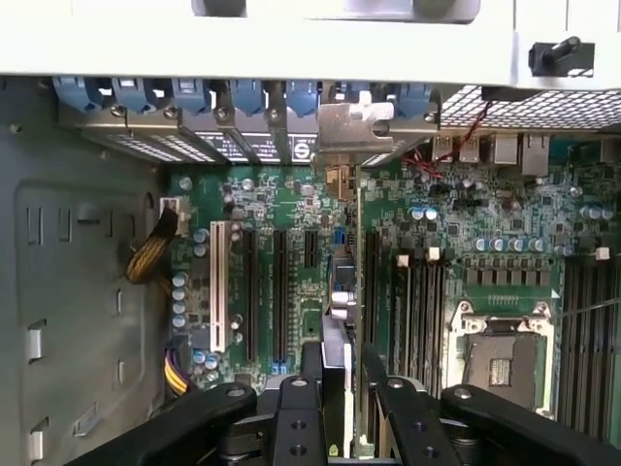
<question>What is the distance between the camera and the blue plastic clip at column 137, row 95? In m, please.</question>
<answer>0.135</answer>
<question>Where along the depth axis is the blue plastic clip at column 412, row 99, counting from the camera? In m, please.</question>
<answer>0.136</answer>
